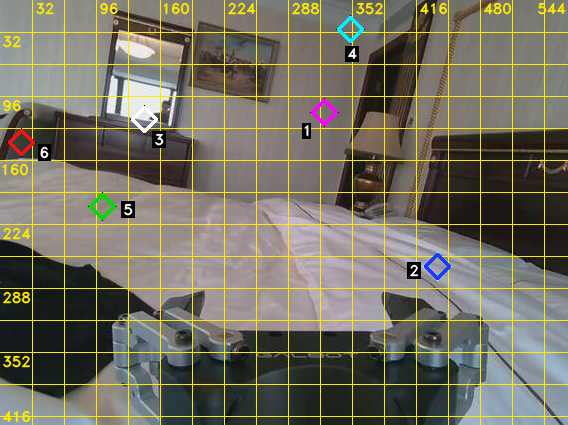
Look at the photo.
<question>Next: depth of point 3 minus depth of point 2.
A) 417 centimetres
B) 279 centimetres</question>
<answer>B</answer>
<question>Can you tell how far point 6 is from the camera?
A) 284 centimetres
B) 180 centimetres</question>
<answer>A</answer>
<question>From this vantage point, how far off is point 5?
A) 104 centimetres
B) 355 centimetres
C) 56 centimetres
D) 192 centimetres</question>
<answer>A</answer>
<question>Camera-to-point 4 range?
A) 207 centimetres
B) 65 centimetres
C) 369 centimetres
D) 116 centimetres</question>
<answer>C</answer>
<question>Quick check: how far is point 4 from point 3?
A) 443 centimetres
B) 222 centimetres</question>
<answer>B</answer>
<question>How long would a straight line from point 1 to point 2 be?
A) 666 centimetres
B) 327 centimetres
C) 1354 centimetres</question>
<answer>B</answer>
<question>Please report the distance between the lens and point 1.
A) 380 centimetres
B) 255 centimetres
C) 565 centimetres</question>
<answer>A</answer>
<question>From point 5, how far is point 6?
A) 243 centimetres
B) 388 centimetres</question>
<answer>A</answer>
